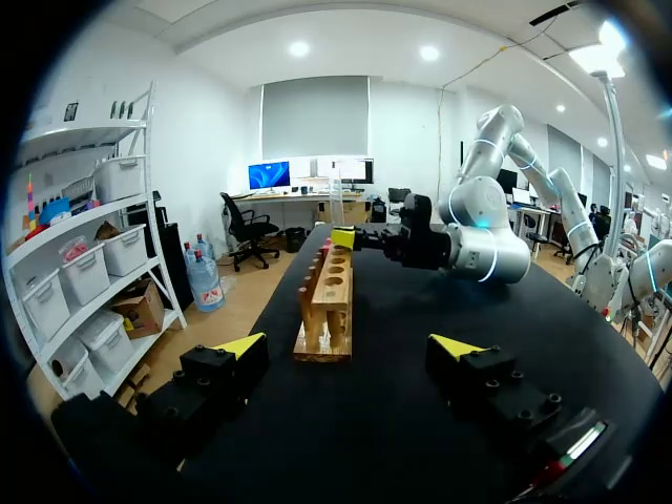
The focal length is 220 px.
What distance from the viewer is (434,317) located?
314mm

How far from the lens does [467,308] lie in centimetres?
33.0

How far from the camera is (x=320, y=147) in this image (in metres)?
2.667

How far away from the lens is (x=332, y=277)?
259 mm

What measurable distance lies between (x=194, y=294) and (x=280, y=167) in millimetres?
1944

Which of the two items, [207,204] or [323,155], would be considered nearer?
[207,204]

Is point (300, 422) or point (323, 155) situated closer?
point (300, 422)

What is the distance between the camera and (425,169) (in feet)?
8.876

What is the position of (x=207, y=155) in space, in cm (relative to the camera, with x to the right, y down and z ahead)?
(-163.4, -118.6, 203.3)

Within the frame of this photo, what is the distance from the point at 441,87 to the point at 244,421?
3.535 metres

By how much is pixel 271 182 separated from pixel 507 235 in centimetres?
289.8

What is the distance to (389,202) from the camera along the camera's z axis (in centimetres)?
287.8

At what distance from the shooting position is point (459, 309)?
33.0cm

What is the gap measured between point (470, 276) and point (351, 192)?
2.132m

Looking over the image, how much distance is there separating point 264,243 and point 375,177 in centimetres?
176.2

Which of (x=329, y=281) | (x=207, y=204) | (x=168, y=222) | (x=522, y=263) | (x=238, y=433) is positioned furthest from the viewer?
(x=207, y=204)

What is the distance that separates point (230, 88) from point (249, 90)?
1.353 feet

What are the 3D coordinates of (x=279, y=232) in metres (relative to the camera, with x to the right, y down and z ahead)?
(-0.930, -0.337, 2.996)

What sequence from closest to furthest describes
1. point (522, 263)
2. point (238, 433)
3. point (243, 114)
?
point (238, 433) → point (522, 263) → point (243, 114)

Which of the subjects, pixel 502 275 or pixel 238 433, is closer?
pixel 238 433

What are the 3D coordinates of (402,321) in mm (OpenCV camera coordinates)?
(83, 96, 310)

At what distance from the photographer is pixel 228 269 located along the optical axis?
88.78 inches

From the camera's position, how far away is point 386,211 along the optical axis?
8.824 feet
